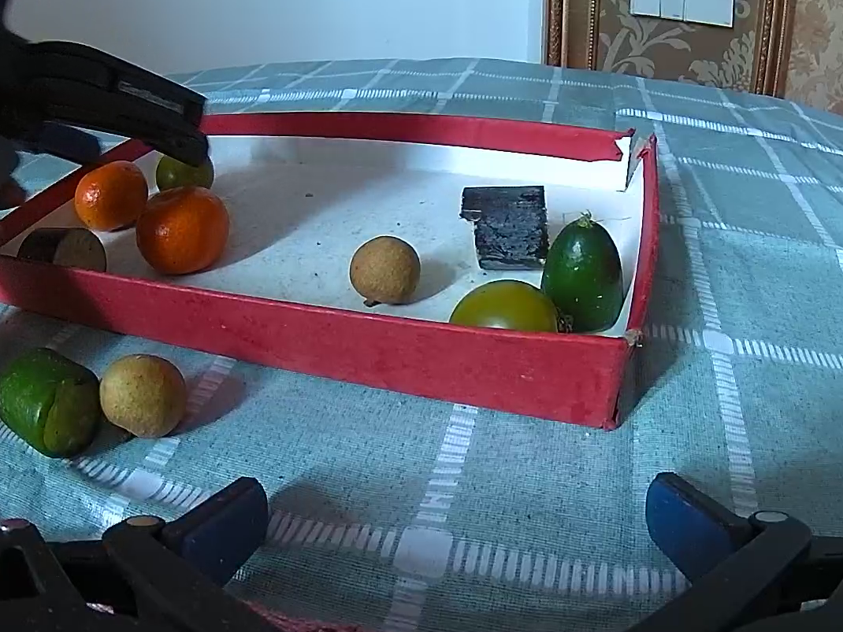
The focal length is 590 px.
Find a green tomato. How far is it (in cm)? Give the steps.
Location: (503, 308)
Opposite edges: (460, 300), (556, 310)
Span in pixels = sqrt((556 - 460)^2 + (310 - 300)^2) = 97 px
Physical span ≈ 3.0 cm
Depth = focal length * physical span / span in pixels = 590 * 3.0 / 97 = 18.2 cm
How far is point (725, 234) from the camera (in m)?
0.286
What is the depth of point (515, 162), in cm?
32.1
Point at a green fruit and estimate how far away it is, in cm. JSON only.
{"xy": [47, 401], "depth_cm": 14.9}
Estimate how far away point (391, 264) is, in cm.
21.9
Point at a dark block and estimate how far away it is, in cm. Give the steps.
Location: (507, 227)
Opposite edges: (474, 229), (548, 227)
Span in pixels = sqrt((548 - 474)^2 + (229 - 227)^2) = 74 px
Physical span ≈ 2.9 cm
Depth = focal length * physical span / span in pixels = 590 * 2.9 / 74 = 23.1 cm
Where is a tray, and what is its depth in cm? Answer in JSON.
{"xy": [384, 355], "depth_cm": 17.8}
